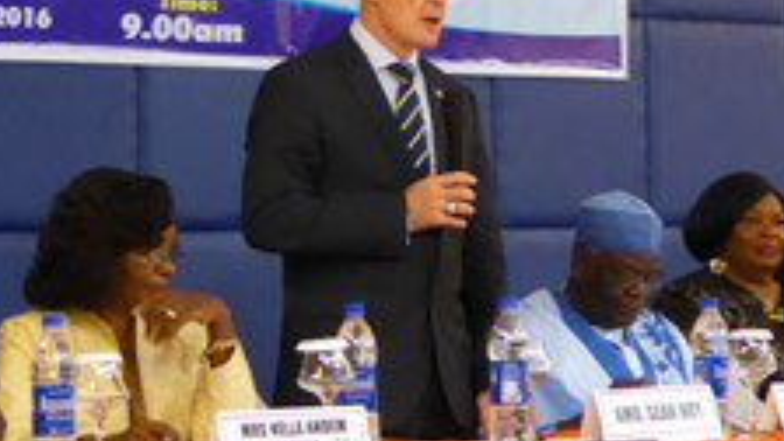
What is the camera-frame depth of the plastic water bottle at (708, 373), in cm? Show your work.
Edges: (713, 298), (723, 426)
Real span across the line of sight ≈ 17.7 cm
Span in the image = √((723 - 713)² + (426 - 298)²) = 128 px
Focal length ≈ 2470 px
Distance = focal length · real span / span in the image = 2470 · 17.7 / 128 = 341.6 cm
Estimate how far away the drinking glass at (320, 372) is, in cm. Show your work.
Edges: (323, 338), (323, 406)
Real span across the line of sight ≈ 8.1 cm
Span in the image = 406 - 338 = 68 px
Distance = focal length · real span / span in the image = 2470 · 8.1 / 68 = 294.2 cm
